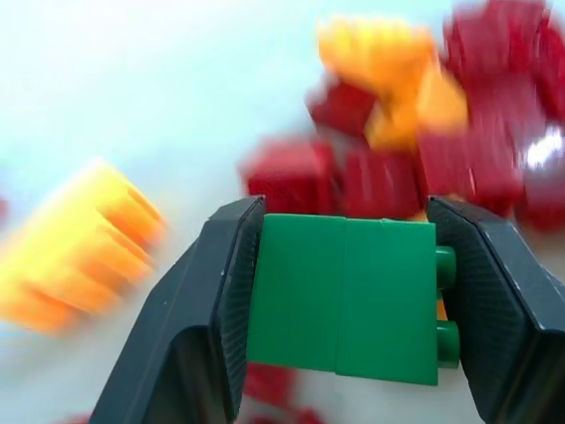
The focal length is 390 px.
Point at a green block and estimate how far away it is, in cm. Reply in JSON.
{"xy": [344, 296], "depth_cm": 8.2}
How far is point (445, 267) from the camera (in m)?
0.081
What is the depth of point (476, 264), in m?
0.074
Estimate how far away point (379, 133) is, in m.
0.162
